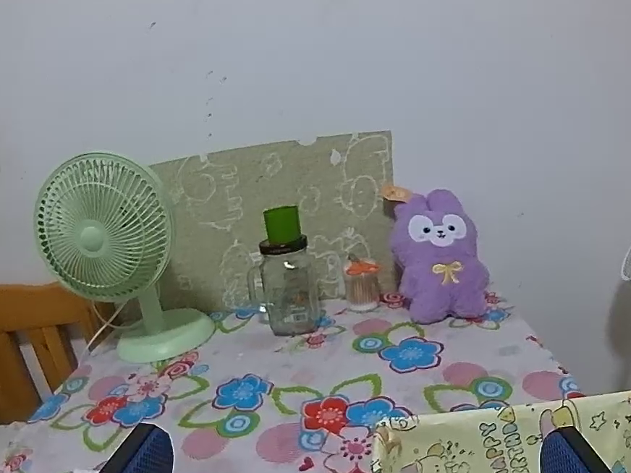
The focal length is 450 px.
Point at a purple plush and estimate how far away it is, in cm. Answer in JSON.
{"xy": [433, 236], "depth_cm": 66.3}
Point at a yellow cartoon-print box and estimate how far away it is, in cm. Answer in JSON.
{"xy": [461, 458], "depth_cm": 29.2}
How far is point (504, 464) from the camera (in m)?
0.292
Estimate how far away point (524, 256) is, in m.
0.786
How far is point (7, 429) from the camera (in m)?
0.602
